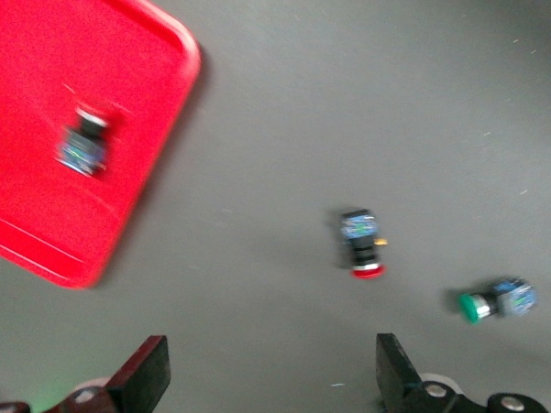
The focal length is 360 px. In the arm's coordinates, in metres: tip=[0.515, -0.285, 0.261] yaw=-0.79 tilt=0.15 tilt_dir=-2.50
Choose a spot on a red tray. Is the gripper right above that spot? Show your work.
Red tray: pixel (121, 52)
Going straight down, the gripper lands at: (291, 222)
Offset right in the image ≈ -0.179 m
Offset up in the image ≈ 0.193 m
Image right, in the arm's axes = (cos(yaw), sin(yaw)) = (cos(-0.79), sin(-0.79)) = (0.704, -0.710)
Image up, in the arm's axes = (-sin(yaw), cos(yaw)) = (0.710, 0.704)
Move = offset right · image right + offset up · image up = -0.179 · (0.704, -0.710) + 0.193 · (0.710, 0.704) = (0.011, 0.263) m
New position = tip + move = (0.515, -0.285) + (0.011, 0.263) = (0.526, -0.022) m
Length of the move = √(0.011² + 0.263²) = 0.263 m
Lined up (within 0.02 m)? 0.263 ≥ 0.02, so no
